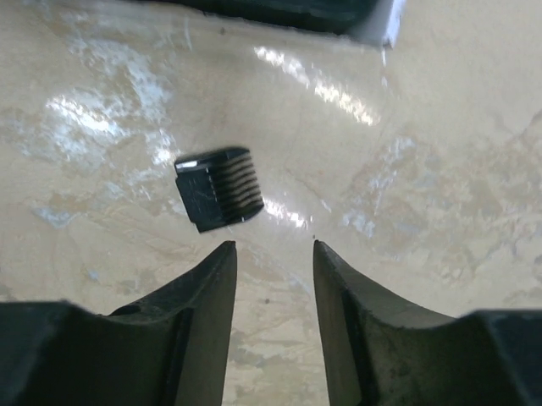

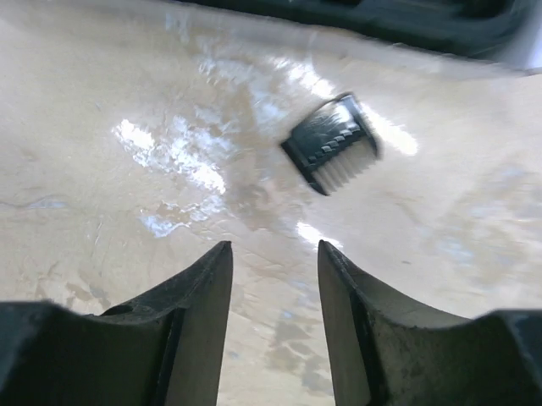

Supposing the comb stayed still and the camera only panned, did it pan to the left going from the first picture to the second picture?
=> Yes.
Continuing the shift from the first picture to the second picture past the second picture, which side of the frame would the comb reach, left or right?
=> Right.
